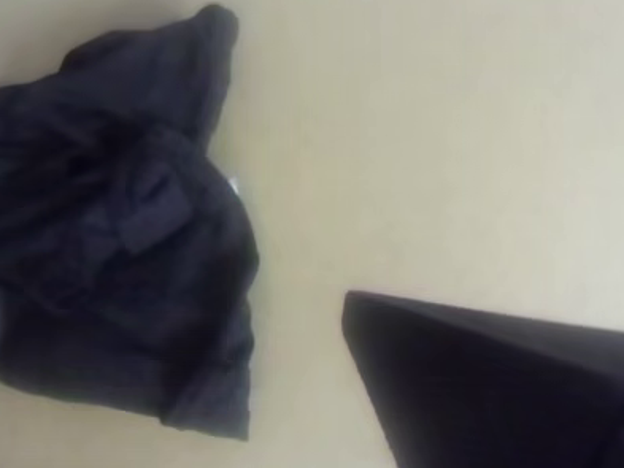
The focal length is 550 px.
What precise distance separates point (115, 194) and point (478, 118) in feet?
0.692

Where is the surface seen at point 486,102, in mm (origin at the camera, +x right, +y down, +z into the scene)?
(106, -73, 306)

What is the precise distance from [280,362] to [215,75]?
0.167 meters

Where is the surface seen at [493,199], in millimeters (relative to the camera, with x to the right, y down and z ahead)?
(103, -17, 296)

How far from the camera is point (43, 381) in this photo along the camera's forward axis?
0.286 metres

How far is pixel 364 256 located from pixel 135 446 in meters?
0.173

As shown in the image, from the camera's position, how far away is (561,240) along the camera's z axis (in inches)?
11.28

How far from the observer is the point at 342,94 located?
320mm

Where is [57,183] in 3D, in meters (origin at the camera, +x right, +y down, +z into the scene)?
(-0.150, -0.029, 0.298)

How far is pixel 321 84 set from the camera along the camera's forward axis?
1.059ft

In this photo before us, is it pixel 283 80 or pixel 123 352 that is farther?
pixel 283 80

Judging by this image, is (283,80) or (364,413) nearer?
(364,413)

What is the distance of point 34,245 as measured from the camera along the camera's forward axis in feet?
0.938

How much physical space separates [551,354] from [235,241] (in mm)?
247

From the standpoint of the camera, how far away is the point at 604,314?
27.5 centimetres

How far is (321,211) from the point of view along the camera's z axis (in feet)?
1.015

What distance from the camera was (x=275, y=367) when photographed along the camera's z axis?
29.7 centimetres

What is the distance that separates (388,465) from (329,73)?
229 mm

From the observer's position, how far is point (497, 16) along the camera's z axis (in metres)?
0.313

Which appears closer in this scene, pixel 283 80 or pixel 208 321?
pixel 208 321

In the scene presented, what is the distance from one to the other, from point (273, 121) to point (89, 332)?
16.4 centimetres
